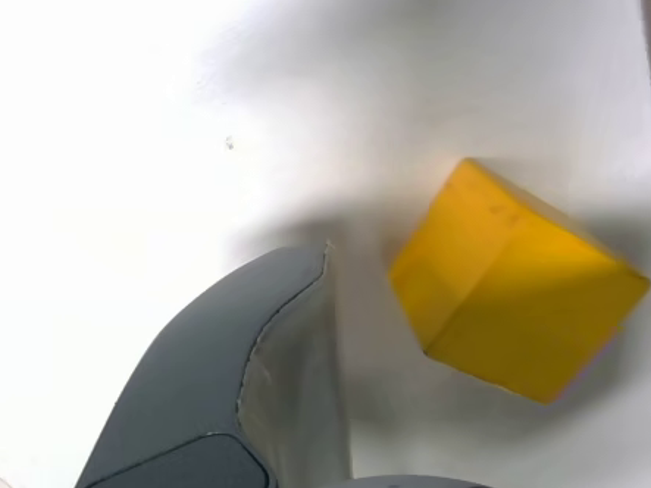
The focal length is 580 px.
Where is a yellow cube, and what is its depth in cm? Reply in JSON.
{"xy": [513, 299], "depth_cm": 12.9}
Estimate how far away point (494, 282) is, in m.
0.126
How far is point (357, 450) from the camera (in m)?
0.200
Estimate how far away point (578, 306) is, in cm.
13.2
